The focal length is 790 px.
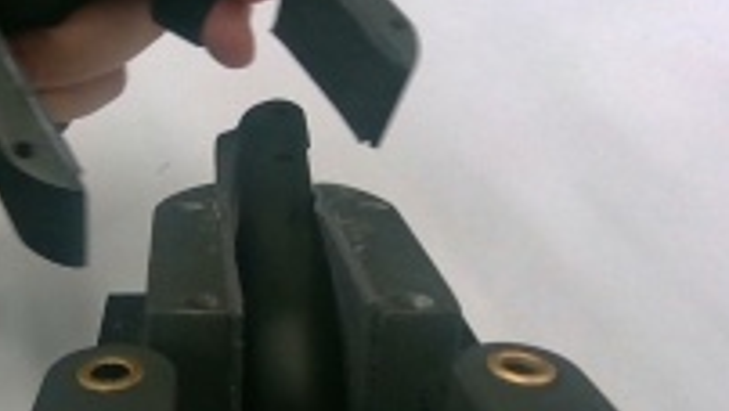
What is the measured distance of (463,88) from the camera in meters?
0.38

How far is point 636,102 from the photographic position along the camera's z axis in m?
0.35

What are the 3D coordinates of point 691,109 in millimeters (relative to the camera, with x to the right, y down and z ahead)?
(123, -36, 335)

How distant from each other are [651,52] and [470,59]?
75mm

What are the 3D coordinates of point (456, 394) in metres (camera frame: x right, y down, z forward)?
(0.008, 0.017, 0.073)

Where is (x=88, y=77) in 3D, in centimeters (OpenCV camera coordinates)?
(-7.8, -3.7, 21.5)

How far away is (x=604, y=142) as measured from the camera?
0.33 metres

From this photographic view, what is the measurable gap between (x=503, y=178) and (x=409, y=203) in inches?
1.49

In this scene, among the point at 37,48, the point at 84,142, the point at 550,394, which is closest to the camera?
the point at 550,394

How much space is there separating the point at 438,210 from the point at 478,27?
122mm

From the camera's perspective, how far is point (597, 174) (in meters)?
0.32

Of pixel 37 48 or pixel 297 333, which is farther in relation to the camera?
pixel 37 48

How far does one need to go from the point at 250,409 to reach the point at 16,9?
150 millimetres

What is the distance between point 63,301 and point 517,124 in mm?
217

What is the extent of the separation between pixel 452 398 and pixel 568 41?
33.2 cm

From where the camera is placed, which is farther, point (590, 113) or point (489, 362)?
point (590, 113)

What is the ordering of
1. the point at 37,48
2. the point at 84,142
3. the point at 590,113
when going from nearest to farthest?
the point at 37,48 < the point at 590,113 < the point at 84,142

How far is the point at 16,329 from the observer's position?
1.120 feet

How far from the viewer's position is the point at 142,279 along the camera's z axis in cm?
34.3

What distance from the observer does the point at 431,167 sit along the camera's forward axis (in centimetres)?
34.9

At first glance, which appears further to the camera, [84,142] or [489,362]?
[84,142]

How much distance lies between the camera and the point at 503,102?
366mm

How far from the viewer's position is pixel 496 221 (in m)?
0.32
